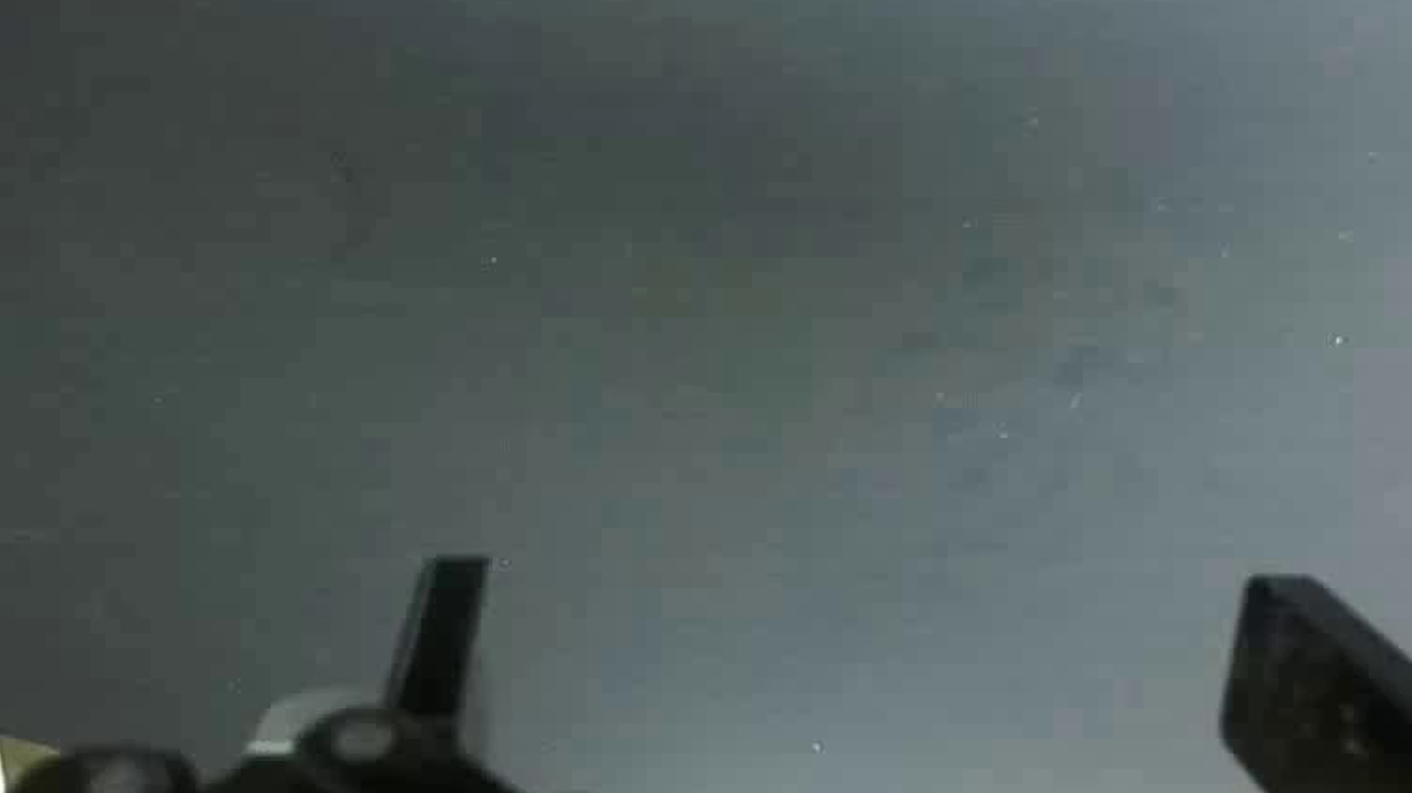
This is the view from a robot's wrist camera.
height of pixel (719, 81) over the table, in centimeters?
about 0.0 cm
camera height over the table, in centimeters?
about 35.7 cm
